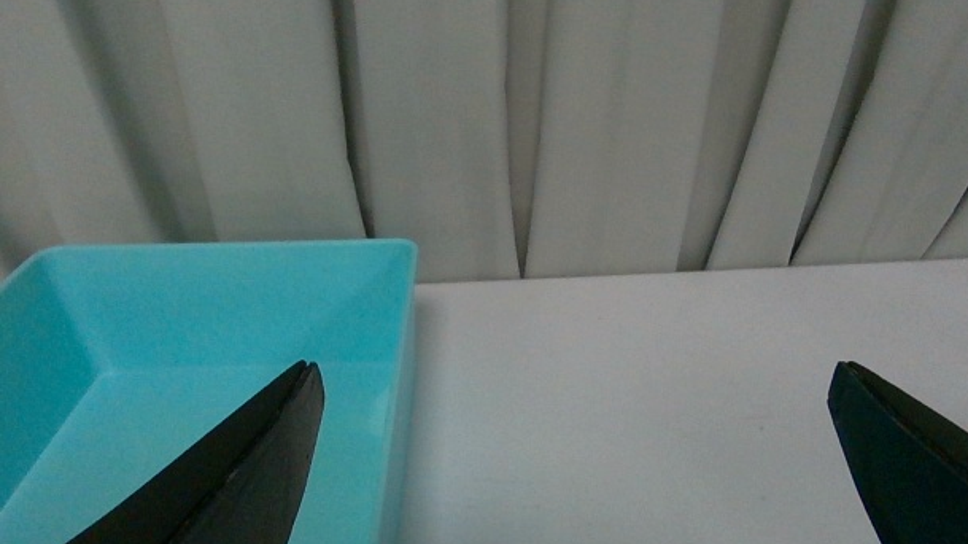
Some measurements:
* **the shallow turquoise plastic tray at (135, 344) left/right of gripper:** left
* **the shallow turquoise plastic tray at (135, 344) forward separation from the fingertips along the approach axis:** 0.267 m
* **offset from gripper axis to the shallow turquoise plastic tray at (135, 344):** left by 0.270 m and down by 0.221 m
